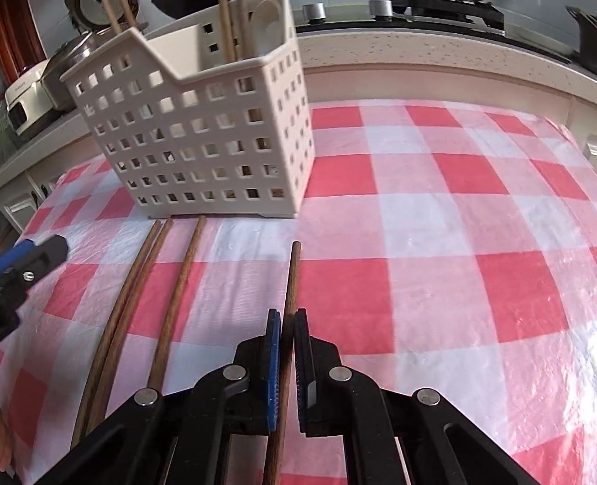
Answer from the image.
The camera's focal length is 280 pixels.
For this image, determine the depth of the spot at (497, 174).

Depth: 0.195 m.

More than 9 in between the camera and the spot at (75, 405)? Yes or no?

no

